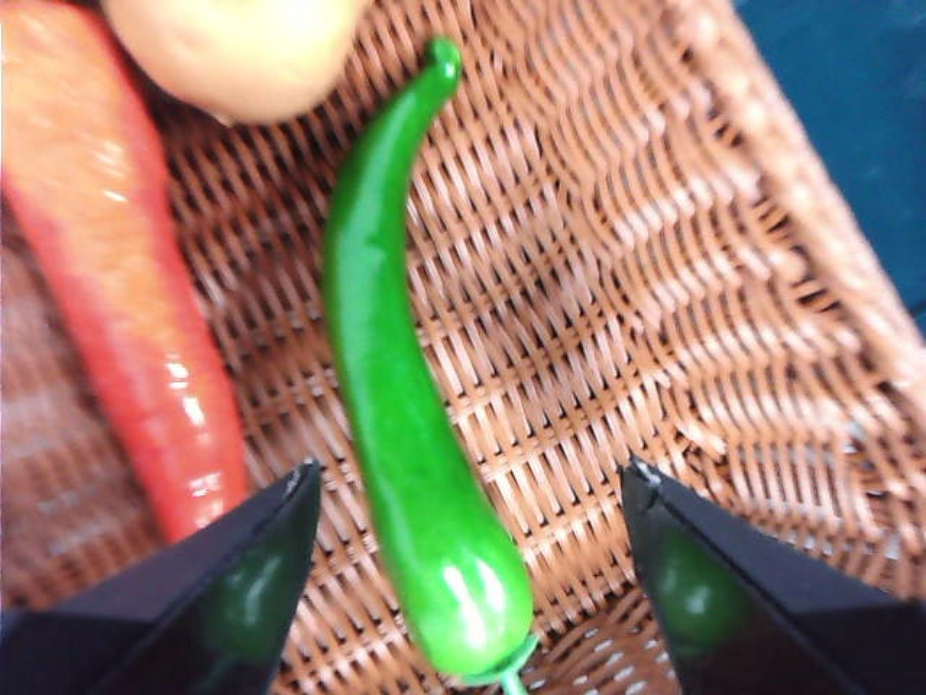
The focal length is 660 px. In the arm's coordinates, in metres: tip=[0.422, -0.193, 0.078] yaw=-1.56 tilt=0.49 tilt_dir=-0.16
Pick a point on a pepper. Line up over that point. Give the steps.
Pepper: pixel (398, 420)
Going straight down, the gripper lands at: (465, 474)
Offset right in the picture ≈ -0.016 m
Offset up in the picture ≈ 0.012 m
Picture right, in the arm's axes = (cos(yaw), sin(yaw)) = (cos(-1.56), sin(-1.56)) = (0.011, -1.000)
Picture up, in the arm's axes = (-sin(yaw), cos(yaw)) = (1.000, 0.011)
Move = offset right × picture right + offset up × picture up = -0.016 × (0.011, -1.000) + 0.012 × (1.000, 0.011) = (0.012, 0.016) m
Target = tip + move = (0.422, -0.193) + (0.012, 0.016) = (0.434, -0.177) m
Length of the move = √(0.012² + 0.016²) = 0.02000 m
Lined up before moving (within 0.02 m)? 0.02000 ≥ 0.02, so no
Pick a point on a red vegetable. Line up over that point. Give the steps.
Red vegetable: pixel (123, 290)
Going straight down, the gripper lands at: (465, 474)
Offset right in the picture ≈ -0.079 m
Offset up in the picture ≈ 0.043 m
Picture right, in the arm's axes = (cos(yaw), sin(yaw)) = (cos(-1.56), sin(-1.56)) = (0.011, -1.000)
Picture up, in the arm's axes = (-sin(yaw), cos(yaw)) = (1.000, 0.011)
Move = offset right × picture right + offset up × picture up = -0.079 × (0.011, -1.000) + 0.043 × (1.000, 0.011) = (0.042, 0.079) m
Target = tip + move = (0.422, -0.193) + (0.042, 0.079) = (0.464, -0.114) m
Length of the move = √(0.042² + 0.079²) = 0.089 m
Lined up before moving (within 0.02 m)? 0.089 ≥ 0.02, so no
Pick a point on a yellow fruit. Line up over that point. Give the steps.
Yellow fruit: pixel (239, 49)
Going straight down, the gripper lands at: (465, 474)
Offset right in the picture ≈ -0.051 m
Offset up in the picture ≈ 0.097 m
Picture right, in the arm's axes = (cos(yaw), sin(yaw)) = (cos(-1.56), sin(-1.56)) = (0.011, -1.000)
Picture up, in the arm's axes = (-sin(yaw), cos(yaw)) = (1.000, 0.011)
Move = offset right × picture right + offset up × picture up = -0.051 × (0.011, -1.000) + 0.097 × (1.000, 0.011) = (0.096, 0.052) m
Target = tip + move = (0.422, -0.193) + (0.096, 0.052) = (0.518, -0.141) m
Length of the move = √(0.096² + 0.052²) = 0.109 m
Lined up before moving (within 0.02 m)? 0.109 ≥ 0.02, so no
